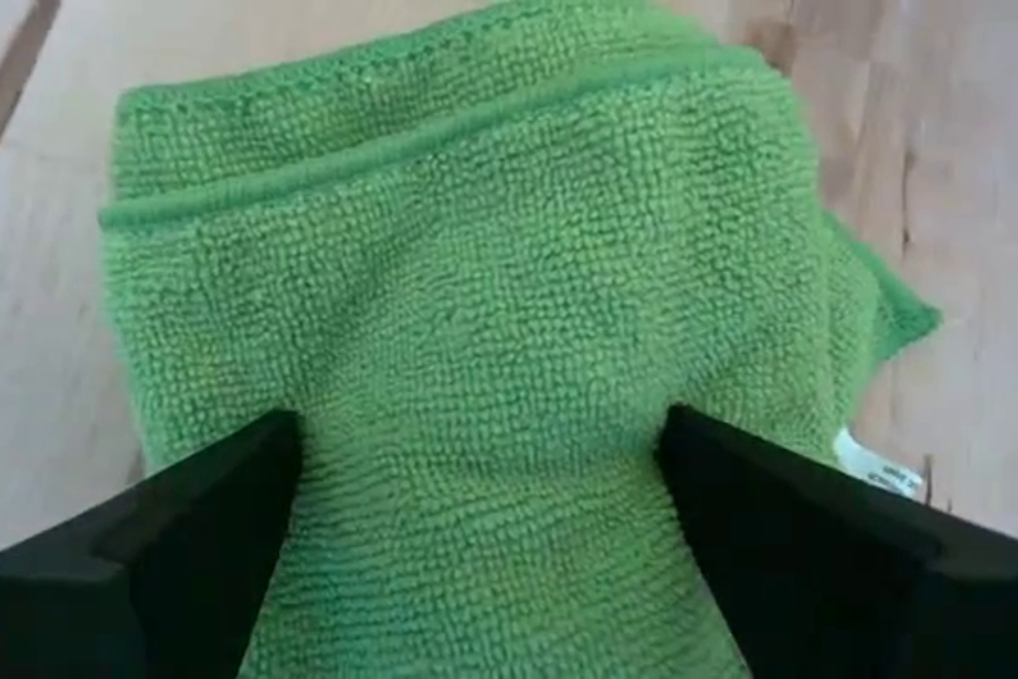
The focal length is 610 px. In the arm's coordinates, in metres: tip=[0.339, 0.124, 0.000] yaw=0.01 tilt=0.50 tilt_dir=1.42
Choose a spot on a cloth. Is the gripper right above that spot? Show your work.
Cloth: pixel (468, 340)
Where the gripper would land: (489, 444)
Error right in the image ≈ -0.006 m
Error up in the image ≈ 0.016 m
Image right, in the arm's axes = (cos(yaw), sin(yaw)) = (cos(0.01), sin(0.01)) = (1.000, 0.010)
Image up, in the arm's axes = (-sin(yaw), cos(yaw)) = (-0.010, 1.000)
Move = error right * image right + error up * image up = -0.006 * (1.000, 0.010) + 0.016 * (-0.010, 1.000) = (-0.006, 0.016) m
Goal = tip + move = (0.339, 0.124) + (-0.006, 0.016) = (0.333, 0.140) m
Distance to move = sqrt((-0.006)^2 + 0.016^2) = 0.017 m
Lined up (within 0.02 m)? 0.017 < 0.02, so yes
